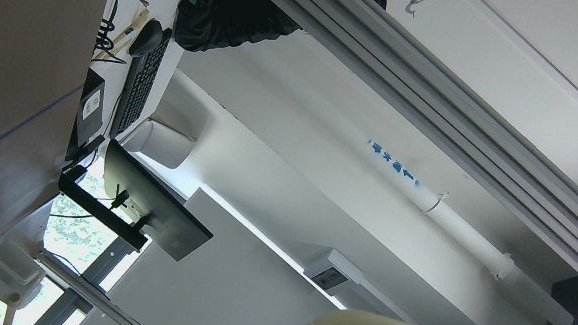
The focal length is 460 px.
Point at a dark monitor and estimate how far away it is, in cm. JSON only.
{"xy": [161, 216], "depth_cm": 116.5}
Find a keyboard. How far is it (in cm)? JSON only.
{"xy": [143, 69], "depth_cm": 127.3}
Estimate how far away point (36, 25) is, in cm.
54.1
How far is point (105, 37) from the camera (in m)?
0.812
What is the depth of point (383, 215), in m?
2.564
